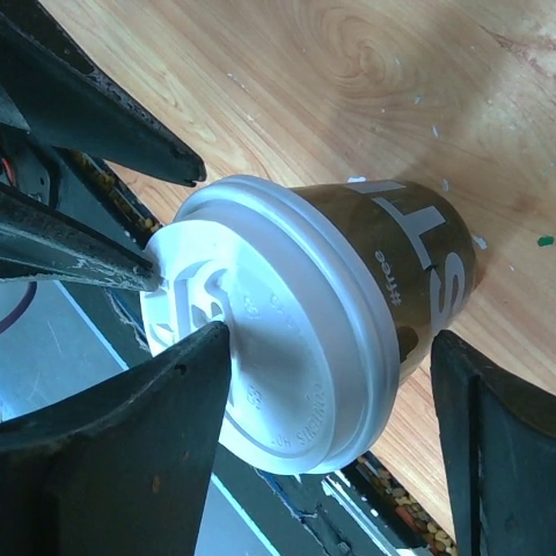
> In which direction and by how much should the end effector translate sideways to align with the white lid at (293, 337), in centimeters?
Left: 0.8 centimeters.
